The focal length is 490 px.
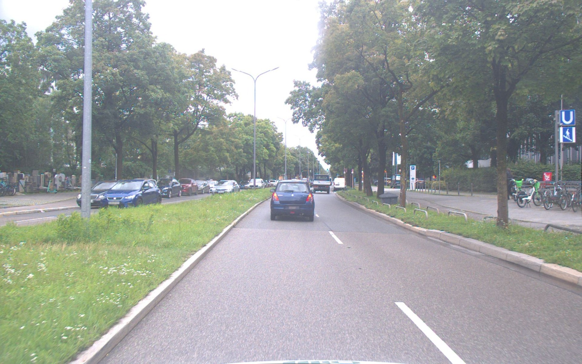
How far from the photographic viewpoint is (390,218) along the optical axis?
2102cm

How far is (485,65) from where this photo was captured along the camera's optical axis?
1292cm

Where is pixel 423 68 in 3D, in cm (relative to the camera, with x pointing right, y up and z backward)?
(315, 258, -1201)

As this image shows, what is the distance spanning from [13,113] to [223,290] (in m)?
41.4

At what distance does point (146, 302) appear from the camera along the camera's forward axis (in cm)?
576

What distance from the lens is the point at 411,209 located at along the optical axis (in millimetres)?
23579

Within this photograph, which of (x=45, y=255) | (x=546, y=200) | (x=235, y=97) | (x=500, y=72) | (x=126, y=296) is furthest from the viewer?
(x=235, y=97)

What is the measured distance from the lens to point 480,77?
1344 centimetres

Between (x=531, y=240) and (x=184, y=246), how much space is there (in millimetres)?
7557

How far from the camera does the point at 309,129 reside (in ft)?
130

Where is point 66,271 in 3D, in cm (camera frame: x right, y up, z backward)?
(-312, -120, -666)

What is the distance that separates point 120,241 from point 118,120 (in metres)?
33.2

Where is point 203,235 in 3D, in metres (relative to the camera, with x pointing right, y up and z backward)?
(-2.08, -1.21, -11.04)

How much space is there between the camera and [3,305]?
191 inches

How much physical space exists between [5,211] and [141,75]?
15.7 metres

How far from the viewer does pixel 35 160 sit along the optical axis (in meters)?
54.4

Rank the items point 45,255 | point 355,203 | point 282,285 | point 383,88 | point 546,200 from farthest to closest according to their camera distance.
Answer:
1. point 355,203
2. point 383,88
3. point 546,200
4. point 45,255
5. point 282,285

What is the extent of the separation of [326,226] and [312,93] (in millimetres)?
23117

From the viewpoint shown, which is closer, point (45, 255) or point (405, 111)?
point (45, 255)

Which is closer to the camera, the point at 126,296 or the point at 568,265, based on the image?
the point at 126,296

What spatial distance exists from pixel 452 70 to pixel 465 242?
13.6ft

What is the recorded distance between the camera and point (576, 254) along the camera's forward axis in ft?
28.6

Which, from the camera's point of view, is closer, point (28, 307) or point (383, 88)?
point (28, 307)
